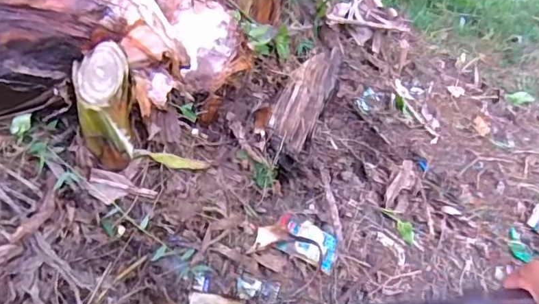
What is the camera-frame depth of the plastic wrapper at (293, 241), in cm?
117.5
